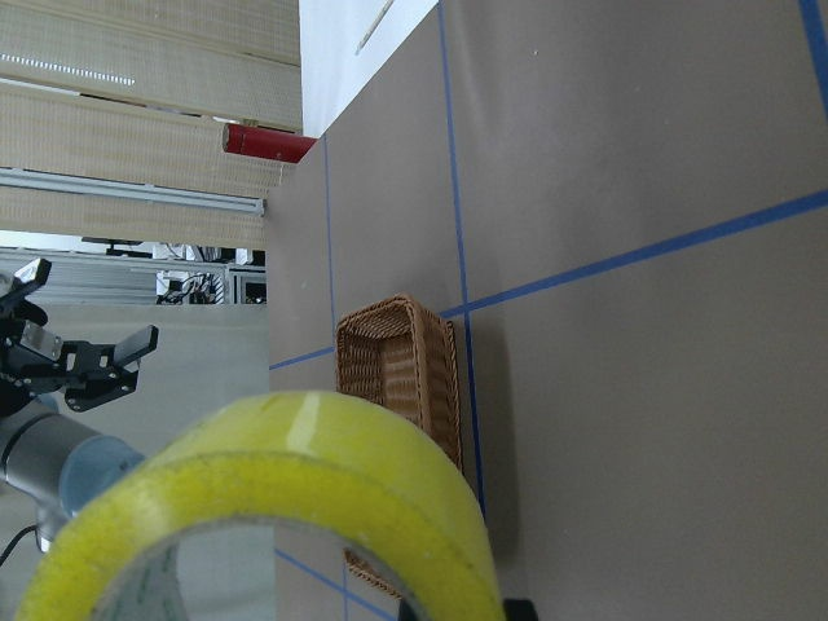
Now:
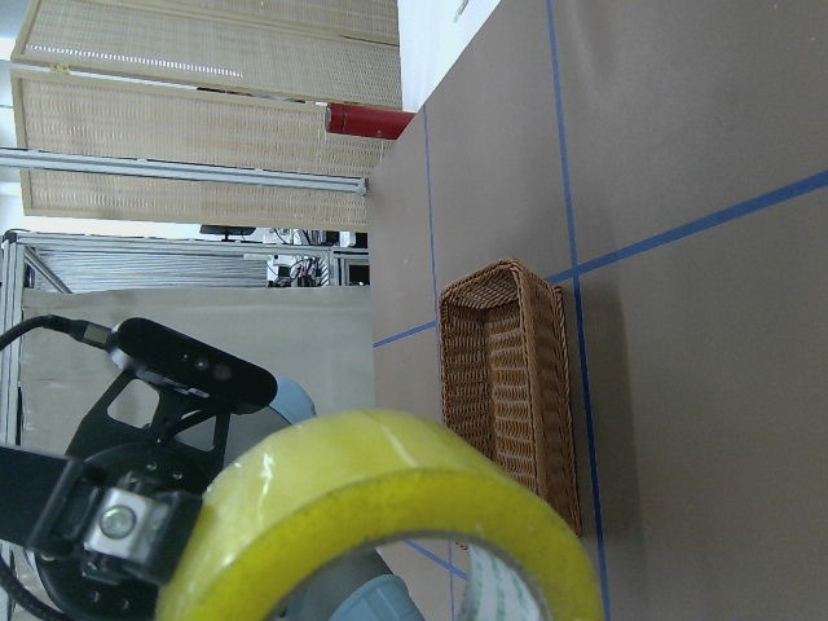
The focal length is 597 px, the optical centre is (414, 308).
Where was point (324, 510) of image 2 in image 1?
moved
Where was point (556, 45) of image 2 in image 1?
[451, 95]
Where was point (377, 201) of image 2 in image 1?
[275, 223]
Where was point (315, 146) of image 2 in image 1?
[211, 162]
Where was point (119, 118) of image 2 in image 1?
out of view
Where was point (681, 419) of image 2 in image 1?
[557, 450]
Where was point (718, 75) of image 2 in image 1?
[590, 142]
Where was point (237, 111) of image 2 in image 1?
[127, 122]
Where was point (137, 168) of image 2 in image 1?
[12, 178]
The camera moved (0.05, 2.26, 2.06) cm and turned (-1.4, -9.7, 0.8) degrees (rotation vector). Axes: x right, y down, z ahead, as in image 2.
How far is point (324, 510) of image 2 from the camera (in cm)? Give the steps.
In image 1: it moved, so can't triangulate
Estimated depth ≈ 15.6 cm
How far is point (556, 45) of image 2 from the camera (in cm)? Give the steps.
In image 1: (451, 95)
Lens distortion: small
Without the rotation = (451, 95) rotated by (1.4, 9.7, -0.8) degrees = (552, 72)
Shift in y = 72 − 45 = 27 px
Pixels from centre = 72 − 308 = -236 px
Depth = (focal length × move down − pixels from centre × move ahead) / shift = (597 × 2.26 − (-236) × 2.06) / 27 = (1349.22 − (-486.16)) / 27 = 1835.38 / 27 = 68.0 cm
